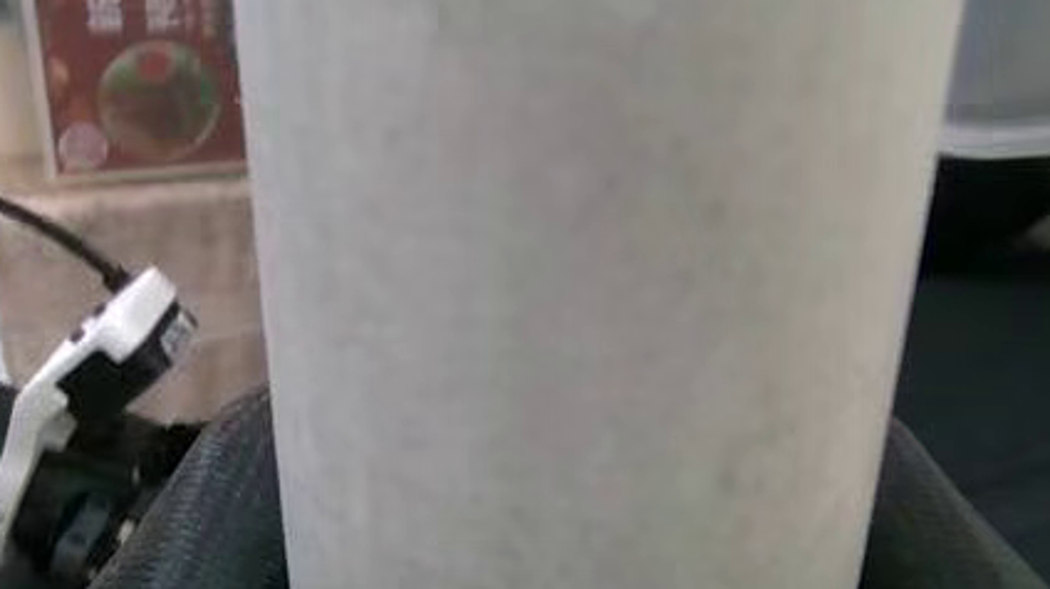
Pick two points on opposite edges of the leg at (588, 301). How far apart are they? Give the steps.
Actual span ≈ 3.7 cm
Edges: (263, 301), (910, 301)
Span in pixels = 910 - 263 = 647 px
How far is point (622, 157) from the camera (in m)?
0.050
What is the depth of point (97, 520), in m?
0.317
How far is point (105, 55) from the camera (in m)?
0.641
